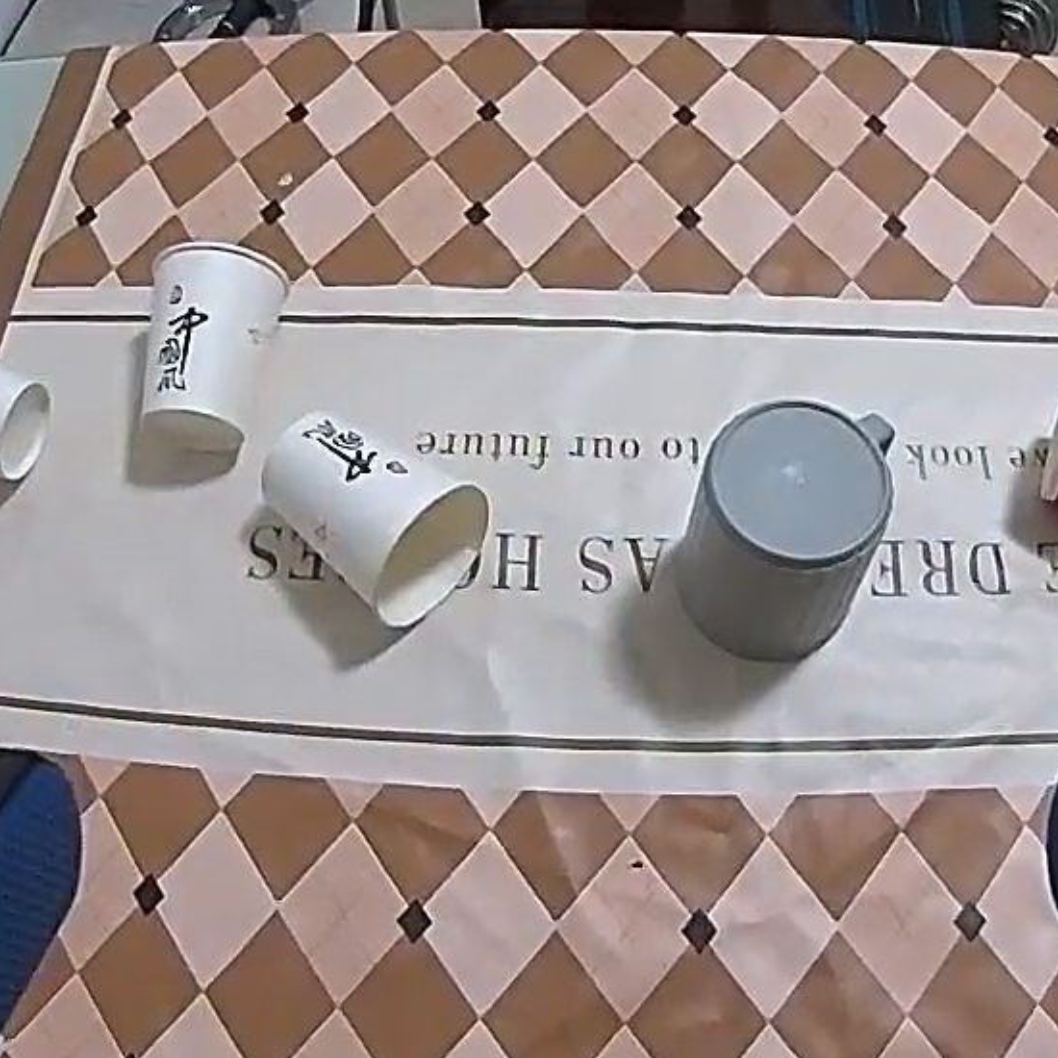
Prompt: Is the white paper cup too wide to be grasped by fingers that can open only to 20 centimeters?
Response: No.

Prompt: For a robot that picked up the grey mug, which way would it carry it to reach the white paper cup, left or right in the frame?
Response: Left.

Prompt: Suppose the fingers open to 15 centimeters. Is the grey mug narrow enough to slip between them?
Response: Yes.

